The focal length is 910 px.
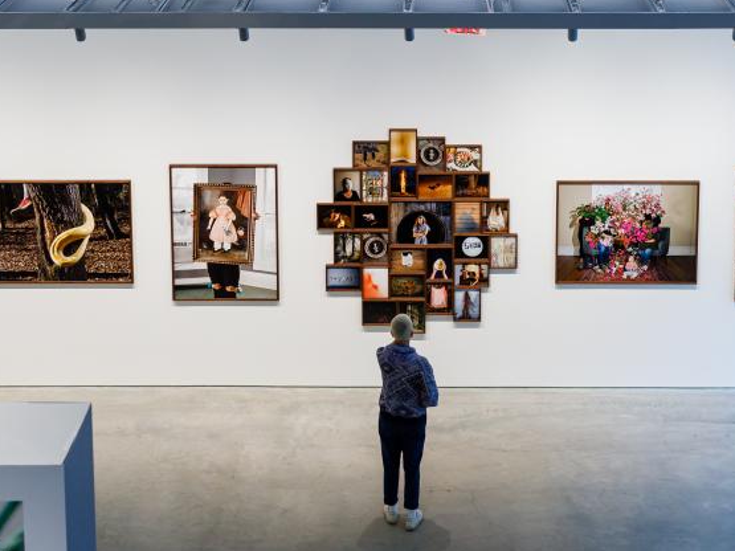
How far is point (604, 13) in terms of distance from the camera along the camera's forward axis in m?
7.32

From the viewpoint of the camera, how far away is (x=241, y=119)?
1167 centimetres

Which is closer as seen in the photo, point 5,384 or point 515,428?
point 515,428

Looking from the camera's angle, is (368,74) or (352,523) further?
(368,74)

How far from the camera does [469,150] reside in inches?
455

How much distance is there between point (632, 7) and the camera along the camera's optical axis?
24.4ft

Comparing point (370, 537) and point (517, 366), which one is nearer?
point (370, 537)

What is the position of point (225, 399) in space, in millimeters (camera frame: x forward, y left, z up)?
(11376, 1766, -1545)

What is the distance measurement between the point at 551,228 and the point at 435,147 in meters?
1.82

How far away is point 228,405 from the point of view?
11076 mm

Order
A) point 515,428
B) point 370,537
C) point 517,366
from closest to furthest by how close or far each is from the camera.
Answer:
point 370,537 < point 515,428 < point 517,366

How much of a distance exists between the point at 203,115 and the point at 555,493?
21.7ft

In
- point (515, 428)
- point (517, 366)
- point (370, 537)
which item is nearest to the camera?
point (370, 537)

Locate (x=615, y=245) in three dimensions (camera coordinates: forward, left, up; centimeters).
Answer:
(1152, -318, 38)

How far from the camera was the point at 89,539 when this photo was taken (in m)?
4.40

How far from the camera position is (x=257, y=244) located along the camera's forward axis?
11.8 m

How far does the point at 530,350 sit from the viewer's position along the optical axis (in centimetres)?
1175

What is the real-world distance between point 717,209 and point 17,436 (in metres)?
9.68

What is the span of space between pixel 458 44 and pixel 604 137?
2.20m

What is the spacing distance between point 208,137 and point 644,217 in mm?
5683

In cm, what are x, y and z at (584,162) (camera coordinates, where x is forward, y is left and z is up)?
(1150, -278, 145)

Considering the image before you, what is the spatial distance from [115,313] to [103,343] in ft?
1.44

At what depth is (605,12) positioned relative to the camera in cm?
734
